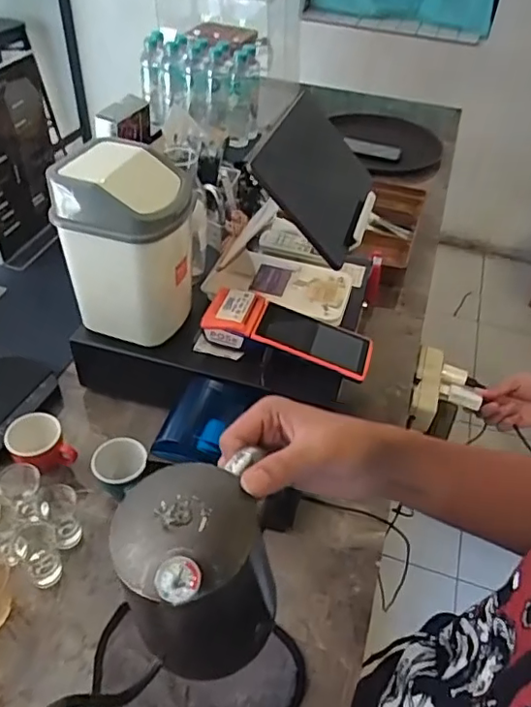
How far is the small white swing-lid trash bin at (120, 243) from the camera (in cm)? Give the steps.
Edges: (120, 138), (120, 339)
Actual span ≈ 24.3 cm
Span in the image = 339 - 138 = 201 px
Focal length ≈ 560 px
Depth = focal length × actual span / span in the image = 560 × 24.3 / 201 = 67.7 cm
